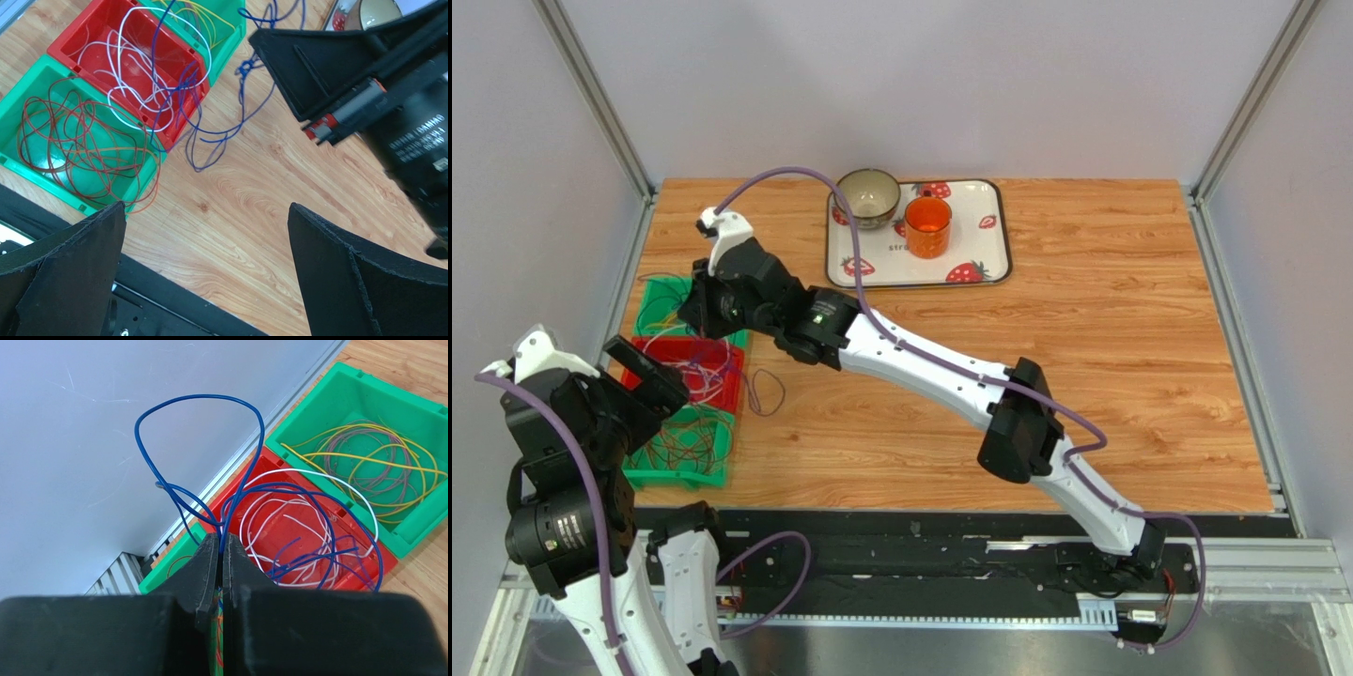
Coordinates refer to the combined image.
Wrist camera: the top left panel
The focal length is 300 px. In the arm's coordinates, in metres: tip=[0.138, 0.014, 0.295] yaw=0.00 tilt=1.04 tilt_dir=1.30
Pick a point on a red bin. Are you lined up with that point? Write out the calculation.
Red bin: at (68, 43)
Going straight down, the gripper lands at: (117, 203)
Error right in the image ≈ -0.072 m
Error up in the image ≈ 0.177 m
Image right, in the arm's axes = (cos(yaw), sin(yaw)) = (cos(0.00), sin(0.00)) = (1.000, 0.000)
Image up, in the arm's axes = (-sin(yaw), cos(yaw)) = (0.000, 1.000)
Move = error right * image right + error up * image up = -0.072 * (1.000, 0.000) + 0.177 * (0.000, 1.000) = (-0.072, 0.177) m
Target = tip + move = (0.138, 0.014) + (-0.072, 0.177) = (0.066, 0.191) m
Length of the move = sqrt((-0.072)^2 + 0.177^2) = 0.191 m
Lined up (within 0.02 m)? 0.191 >= 0.02, so no
